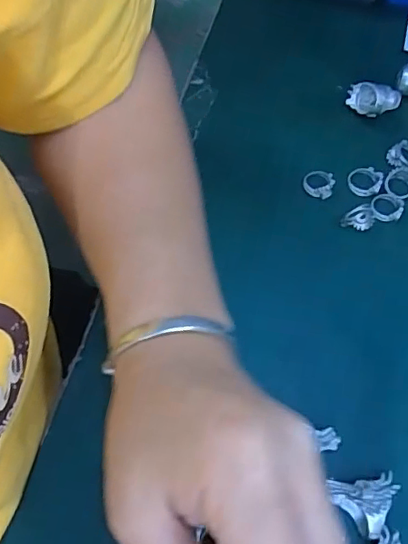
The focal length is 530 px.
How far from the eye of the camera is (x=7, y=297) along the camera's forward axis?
206 millimetres

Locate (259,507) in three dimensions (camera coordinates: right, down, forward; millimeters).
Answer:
(16, 65, 144)

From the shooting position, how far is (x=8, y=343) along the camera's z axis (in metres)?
0.207

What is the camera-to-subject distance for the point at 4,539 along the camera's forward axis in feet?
0.921

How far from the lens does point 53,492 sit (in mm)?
291

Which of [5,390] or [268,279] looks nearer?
[5,390]

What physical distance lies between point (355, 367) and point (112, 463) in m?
0.187

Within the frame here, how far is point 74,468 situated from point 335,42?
1.199 feet

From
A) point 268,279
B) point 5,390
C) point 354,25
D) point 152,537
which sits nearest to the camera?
point 152,537

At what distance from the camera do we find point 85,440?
0.981 ft

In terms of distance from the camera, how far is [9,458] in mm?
266

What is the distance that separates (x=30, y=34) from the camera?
7.38 inches

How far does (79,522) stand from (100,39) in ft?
0.777

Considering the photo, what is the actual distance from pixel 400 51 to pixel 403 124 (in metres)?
0.071

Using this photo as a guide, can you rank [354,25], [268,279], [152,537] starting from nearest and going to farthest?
1. [152,537]
2. [268,279]
3. [354,25]

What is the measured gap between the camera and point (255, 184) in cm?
36.9

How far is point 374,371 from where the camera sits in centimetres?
31.7

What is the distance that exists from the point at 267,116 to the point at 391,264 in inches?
5.80

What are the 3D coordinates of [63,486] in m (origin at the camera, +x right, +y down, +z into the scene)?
(-0.074, 0.115, 0.291)

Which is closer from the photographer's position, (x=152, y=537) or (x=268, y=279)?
(x=152, y=537)

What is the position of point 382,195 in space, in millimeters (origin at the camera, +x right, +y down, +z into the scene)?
(127, -54, 362)

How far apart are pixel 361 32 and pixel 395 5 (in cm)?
5.3
